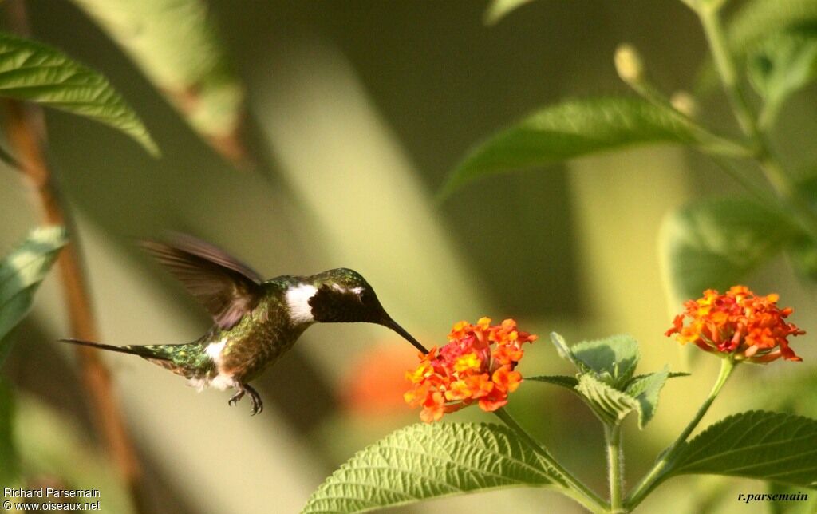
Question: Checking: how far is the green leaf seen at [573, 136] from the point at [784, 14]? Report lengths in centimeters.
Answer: 6.3

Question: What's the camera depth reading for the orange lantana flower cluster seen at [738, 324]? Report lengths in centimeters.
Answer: 29.2

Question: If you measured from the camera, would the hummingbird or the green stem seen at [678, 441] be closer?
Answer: green stem

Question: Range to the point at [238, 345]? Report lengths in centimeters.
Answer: 34.4

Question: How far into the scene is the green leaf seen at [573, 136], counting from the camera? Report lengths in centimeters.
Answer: 34.5

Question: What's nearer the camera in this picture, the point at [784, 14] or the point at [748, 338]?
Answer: point at [748, 338]

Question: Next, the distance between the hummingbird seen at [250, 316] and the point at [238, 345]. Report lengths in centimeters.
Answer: 0.9

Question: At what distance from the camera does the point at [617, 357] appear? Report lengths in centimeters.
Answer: 30.0

